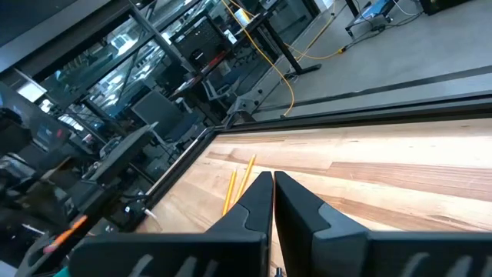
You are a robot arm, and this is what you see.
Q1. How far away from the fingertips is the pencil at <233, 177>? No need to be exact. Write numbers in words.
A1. Four hundred ten millimetres.

